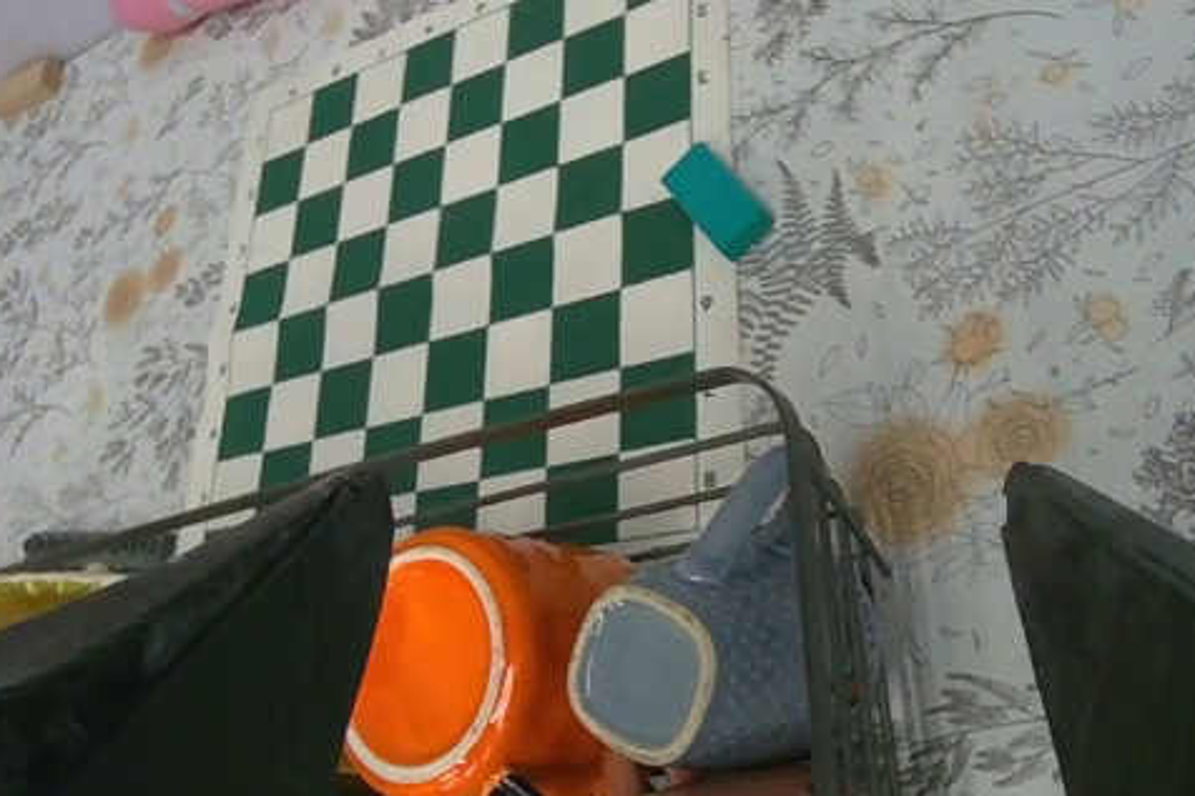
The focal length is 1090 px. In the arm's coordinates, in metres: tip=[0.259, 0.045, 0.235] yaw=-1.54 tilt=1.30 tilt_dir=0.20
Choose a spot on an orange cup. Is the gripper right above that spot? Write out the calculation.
Orange cup: pixel (465, 736)
Where the gripper would land: (1080, 649)
Error right in the image ~ -0.150 m
Error up in the image ~ -0.026 m
Image right, in the arm's axes = (cos(yaw), sin(yaw)) = (cos(-1.54), sin(-1.54)) = (0.031, -1.000)
Image up, in the arm's axes = (-sin(yaw), cos(yaw)) = (1.000, 0.031)
Move = error right * image right + error up * image up = -0.150 * (0.031, -1.000) + (-0.026) * (1.000, 0.031) = (-0.031, 0.149) m
New position = tip + move = (0.259, 0.045) + (-0.031, 0.149) = (0.228, 0.194) m
Distance to move = sqrt((-0.031)**2 + 0.149**2) = 0.152 m
Lined up (within 0.02 m)? 0.152 >= 0.02, so no
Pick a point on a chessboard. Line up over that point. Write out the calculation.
Chessboard: pixel (480, 279)
Where the gripper would land: (1080, 649)
Error right in the image ~ -0.255 m
Error up in the image ~ 0.186 m
Image right, in the arm's axes = (cos(yaw), sin(yaw)) = (cos(-1.54), sin(-1.54)) = (0.031, -1.000)
Image up, in the arm's axes = (-sin(yaw), cos(yaw)) = (1.000, 0.031)
Move = error right * image right + error up * image up = -0.255 * (0.031, -1.000) + 0.186 * (1.000, 0.031) = (0.178, 0.261) m
New position = tip + move = (0.259, 0.045) + (0.178, 0.261) = (0.437, 0.306) m
Distance to move = sqrt(0.178**2 + 0.261**2) = 0.316 m
Lined up before moving (within 0.02 m)? 0.316 >= 0.02, so no
